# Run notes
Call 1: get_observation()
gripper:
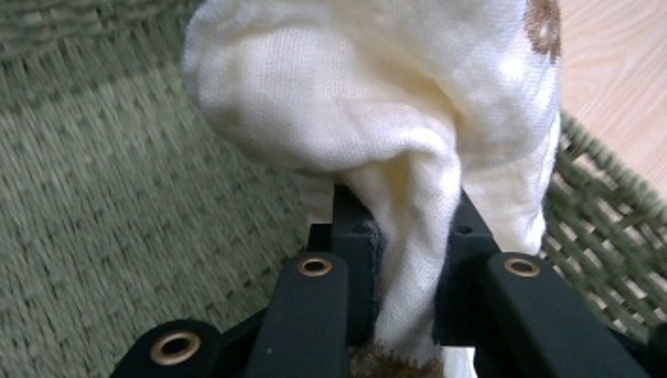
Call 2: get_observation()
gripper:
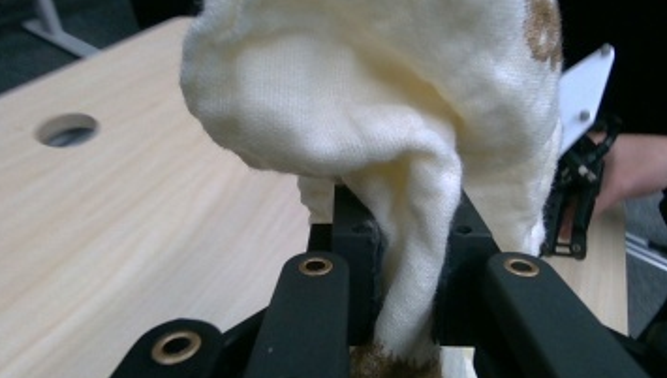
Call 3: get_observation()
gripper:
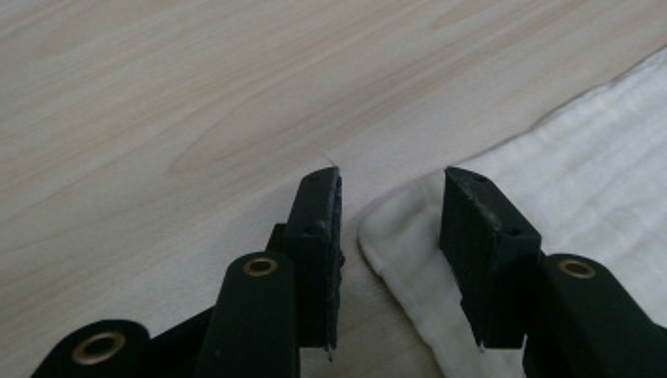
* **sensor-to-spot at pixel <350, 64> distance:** 13.7 cm
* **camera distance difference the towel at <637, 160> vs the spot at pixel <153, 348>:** 5.4 cm
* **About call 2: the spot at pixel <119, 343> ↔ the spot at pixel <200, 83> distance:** 25.0 cm
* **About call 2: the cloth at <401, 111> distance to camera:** 7.9 cm
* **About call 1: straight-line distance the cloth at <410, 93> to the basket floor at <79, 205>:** 20.3 cm
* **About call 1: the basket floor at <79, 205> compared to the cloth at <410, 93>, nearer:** the cloth
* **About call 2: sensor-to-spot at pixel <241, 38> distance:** 7.7 cm
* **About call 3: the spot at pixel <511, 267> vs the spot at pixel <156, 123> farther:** the spot at pixel <156, 123>
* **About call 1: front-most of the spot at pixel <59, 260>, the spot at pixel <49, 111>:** the spot at pixel <59, 260>
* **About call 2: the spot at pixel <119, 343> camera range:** 27.1 cm
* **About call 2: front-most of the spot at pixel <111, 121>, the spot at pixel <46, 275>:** the spot at pixel <46, 275>
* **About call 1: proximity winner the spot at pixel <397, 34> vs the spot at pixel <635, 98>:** the spot at pixel <397, 34>
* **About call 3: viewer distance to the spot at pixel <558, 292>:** 6.1 cm
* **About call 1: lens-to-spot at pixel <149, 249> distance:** 21.3 cm
